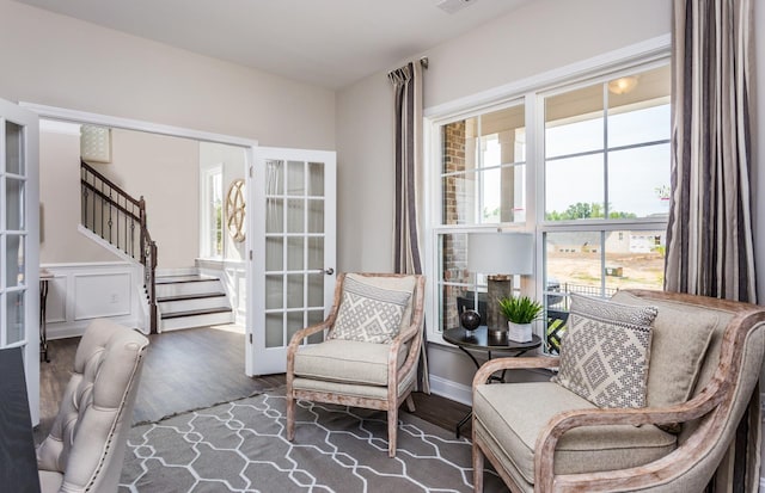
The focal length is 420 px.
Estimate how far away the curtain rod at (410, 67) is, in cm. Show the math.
Endpoints: (389, 79), (428, 60)
Actual size ≈ 34.2 cm
Size in pixels = √((428 - 389)² + (79 - 60)²) = 43 px
Depth = focal length · actual size / size in pixels = 420 · 34.2 / 43 = 334.0 cm
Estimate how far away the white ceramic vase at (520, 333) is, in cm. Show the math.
Endpoints: (507, 332), (532, 332)
Actual size ≈ 14.6 cm
Size in pixels = 532 - 507 = 25 px
Depth = focal length · actual size / size in pixels = 420 · 14.6 / 25 = 245.3 cm
